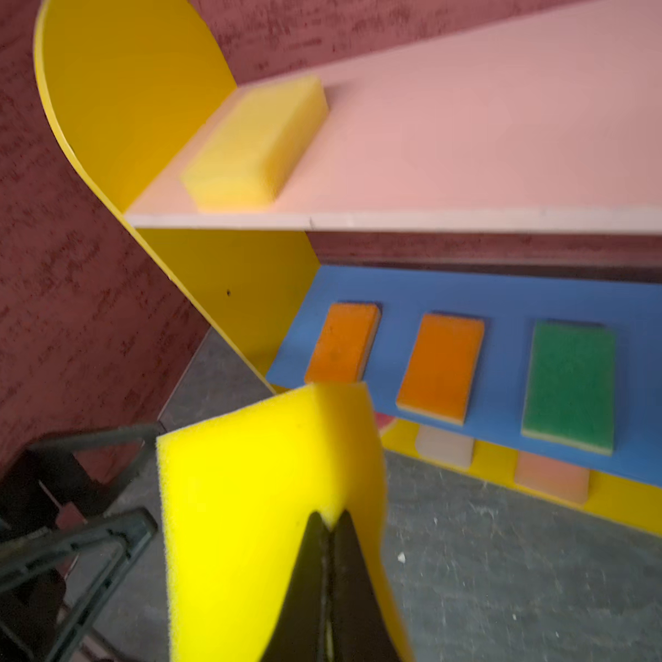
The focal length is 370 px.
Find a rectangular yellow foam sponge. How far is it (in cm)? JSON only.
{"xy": [239, 171], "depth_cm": 23.5}
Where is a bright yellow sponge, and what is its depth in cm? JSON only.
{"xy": [287, 458], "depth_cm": 9.8}
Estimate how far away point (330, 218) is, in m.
0.223
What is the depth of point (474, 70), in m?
0.255
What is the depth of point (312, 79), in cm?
27.7
